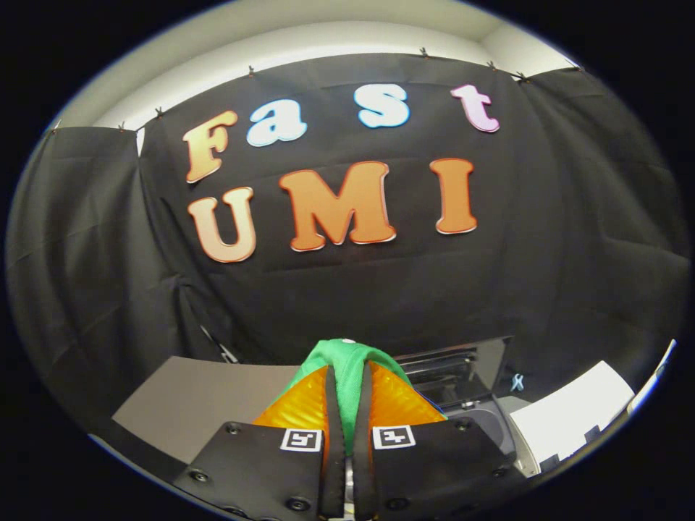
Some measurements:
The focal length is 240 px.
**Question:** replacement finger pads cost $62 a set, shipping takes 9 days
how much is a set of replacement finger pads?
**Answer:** $62

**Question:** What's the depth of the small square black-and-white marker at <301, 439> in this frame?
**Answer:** About 5.6 centimeters.

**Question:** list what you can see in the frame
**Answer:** A black curtain with colourful letters on it, a gripper with orange fingers and black-and-white markers, green cloth, a grey-brown panel, a white panel and some dark equipment behind the gripper.

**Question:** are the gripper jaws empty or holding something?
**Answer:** holding something

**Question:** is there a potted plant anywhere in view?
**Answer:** No, there's no potted plant in view.

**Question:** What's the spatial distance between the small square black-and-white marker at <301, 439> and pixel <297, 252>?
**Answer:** About 82.9 centimeters.

